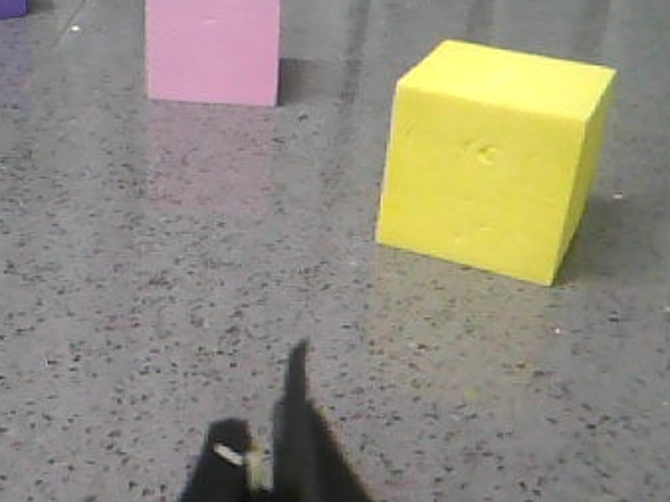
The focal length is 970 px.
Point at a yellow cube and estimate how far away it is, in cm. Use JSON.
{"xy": [498, 127], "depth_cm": 31.1}
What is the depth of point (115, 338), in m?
0.286
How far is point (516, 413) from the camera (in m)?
0.263
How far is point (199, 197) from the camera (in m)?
0.374
